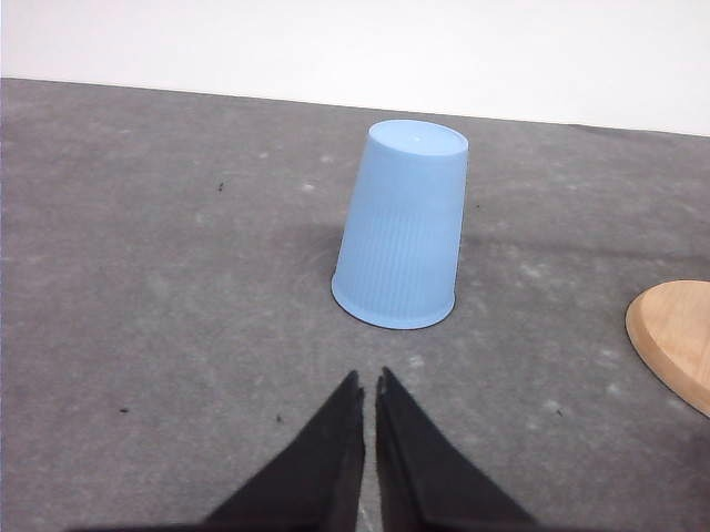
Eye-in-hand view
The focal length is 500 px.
Which has more distance from the camera: the surface at 618,146 or the surface at 245,501?
surface at 618,146
Find the distance between the surface at 658,457 and the camera. [centimeters] Leave out the unit.
25.4
I want to know how far the surface at 549,360 is from the camera. [centimeters] Leave out the unit.
30.6
please estimate depth for the surface at 8,151
[centimeters] Leave out the unit.
46.4
What is the distance between the surface at 245,501 and the surface at 653,122, measured point to point (centimeters)? Leave out the unit.
83.2
Which has the lower depth value, the surface at 653,122 or the surface at 638,350?
surface at 638,350
Between the surface at 618,146 and the surface at 549,360, how far is it (centimeters)? Leave out the unit.
48.4
